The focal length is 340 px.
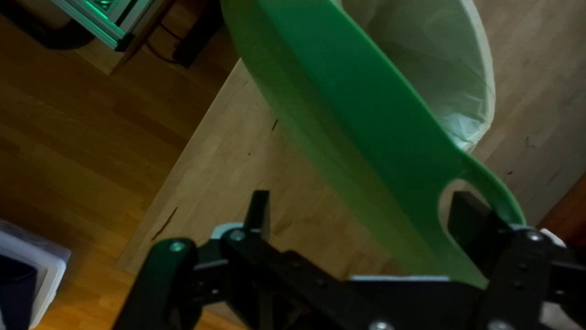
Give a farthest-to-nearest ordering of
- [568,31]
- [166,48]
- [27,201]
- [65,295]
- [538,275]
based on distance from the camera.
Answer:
[65,295] > [27,201] > [166,48] > [568,31] > [538,275]

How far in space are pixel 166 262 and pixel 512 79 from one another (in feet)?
2.163

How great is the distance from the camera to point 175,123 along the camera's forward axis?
1448mm

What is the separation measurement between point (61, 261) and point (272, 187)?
138.8 centimetres

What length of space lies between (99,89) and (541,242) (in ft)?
5.260

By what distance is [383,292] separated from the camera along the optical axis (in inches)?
3.57

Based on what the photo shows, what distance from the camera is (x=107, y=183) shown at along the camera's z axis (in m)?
1.513

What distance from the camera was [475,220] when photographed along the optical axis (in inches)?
5.43

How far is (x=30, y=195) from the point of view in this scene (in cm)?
150.3

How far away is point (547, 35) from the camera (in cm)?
56.4

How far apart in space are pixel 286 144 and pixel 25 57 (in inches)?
53.80

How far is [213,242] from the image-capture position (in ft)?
0.389

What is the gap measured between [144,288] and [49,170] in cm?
173.7

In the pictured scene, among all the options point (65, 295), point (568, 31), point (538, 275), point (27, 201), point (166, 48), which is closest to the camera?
point (538, 275)

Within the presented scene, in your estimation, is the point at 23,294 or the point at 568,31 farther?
the point at 23,294

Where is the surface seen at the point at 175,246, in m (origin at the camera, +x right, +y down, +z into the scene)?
(-0.038, 0.025, 0.106)

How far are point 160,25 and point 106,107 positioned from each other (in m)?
0.418

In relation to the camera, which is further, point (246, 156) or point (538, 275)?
point (246, 156)

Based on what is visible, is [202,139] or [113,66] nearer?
[202,139]

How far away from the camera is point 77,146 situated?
1458 mm

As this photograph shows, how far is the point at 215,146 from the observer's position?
1.869 feet

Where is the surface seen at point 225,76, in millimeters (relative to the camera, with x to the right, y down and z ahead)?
(-292, -372, 1391)

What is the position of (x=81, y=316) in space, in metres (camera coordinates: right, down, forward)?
(-1.089, 0.766, 1.714)
